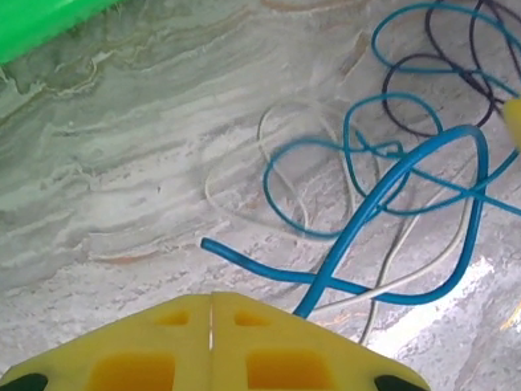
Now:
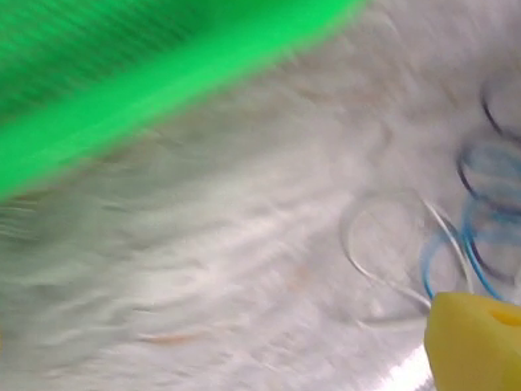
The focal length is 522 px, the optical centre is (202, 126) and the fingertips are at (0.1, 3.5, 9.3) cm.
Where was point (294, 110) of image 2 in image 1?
[255, 19]
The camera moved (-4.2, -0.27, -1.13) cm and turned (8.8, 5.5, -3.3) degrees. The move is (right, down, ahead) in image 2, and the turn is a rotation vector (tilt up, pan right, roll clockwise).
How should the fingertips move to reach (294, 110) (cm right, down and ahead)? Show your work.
Match in image 1: (255, 19)
Lens distortion: small
Corrected for the turn = (255, 19) rotated by (-8.8, -5.5, 3.3) degrees = (208, 103)
Parallax in x = 208 - 294 = -86 px
Pixels from centre = 208 - 202 = 6 px
Depth = (focal length · move right - pixels from centre · move ahead) / parallax = (522 · (-4.2) - 6 · (-1.13)) / (-86) = (-2192.4 - (-6.78)) / (-86) = -2185.62 / (-86) = 25.4 cm
Right of the camera = (x - centre x) · depth / focal length = (294 - 202) · 25.4 / 522 = 4.5 cm
Down from the camera = (y - centre y) · depth / focal length = (110 - 126) · 25.4 / 522 = -0.8 cm
Offset = (right, down, depth) - fingertips = (4.5, -0.8, 25.4) - (0.1, 3.5, 9.3) = (4.4, -4.3, 16.1) cm
Is that point where the fingertips would close? no
